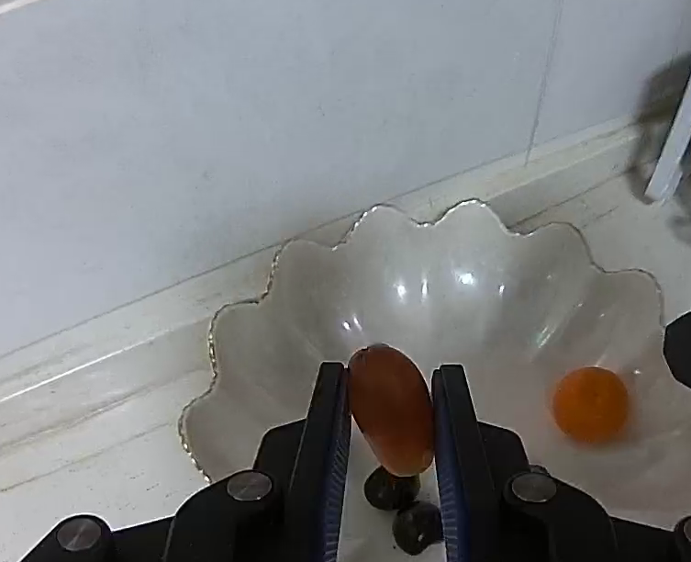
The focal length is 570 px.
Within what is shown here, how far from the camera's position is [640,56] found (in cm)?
39.7

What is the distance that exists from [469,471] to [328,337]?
0.25m

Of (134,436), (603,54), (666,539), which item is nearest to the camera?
(666,539)

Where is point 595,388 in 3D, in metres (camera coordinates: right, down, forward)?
(0.138, 0.063, 0.290)

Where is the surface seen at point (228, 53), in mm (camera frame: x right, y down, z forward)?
(-55, -102, 238)

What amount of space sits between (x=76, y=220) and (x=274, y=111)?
114 millimetres

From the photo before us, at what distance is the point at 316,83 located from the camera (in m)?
0.27

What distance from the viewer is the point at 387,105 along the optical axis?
30.7 centimetres

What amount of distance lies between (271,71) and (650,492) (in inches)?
11.65

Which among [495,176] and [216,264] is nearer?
[216,264]

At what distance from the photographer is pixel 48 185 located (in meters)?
0.23

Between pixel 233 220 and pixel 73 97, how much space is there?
11.9cm

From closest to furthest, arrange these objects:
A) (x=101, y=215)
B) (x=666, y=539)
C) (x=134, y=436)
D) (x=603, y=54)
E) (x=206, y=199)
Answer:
(x=666, y=539) → (x=101, y=215) → (x=206, y=199) → (x=134, y=436) → (x=603, y=54)

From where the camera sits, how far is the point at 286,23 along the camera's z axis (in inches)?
9.49

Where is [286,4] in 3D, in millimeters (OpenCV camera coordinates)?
(-29, -125, 234)

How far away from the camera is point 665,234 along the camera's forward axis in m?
0.43

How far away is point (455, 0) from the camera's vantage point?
276 mm

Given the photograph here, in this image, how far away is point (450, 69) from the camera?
12.25 inches

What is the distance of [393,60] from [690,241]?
1.048 ft

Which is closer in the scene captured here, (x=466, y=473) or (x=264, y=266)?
(x=466, y=473)

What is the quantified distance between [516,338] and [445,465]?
0.27 m

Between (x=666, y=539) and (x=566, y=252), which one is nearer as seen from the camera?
(x=666, y=539)

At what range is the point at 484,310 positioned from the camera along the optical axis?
35.4 centimetres
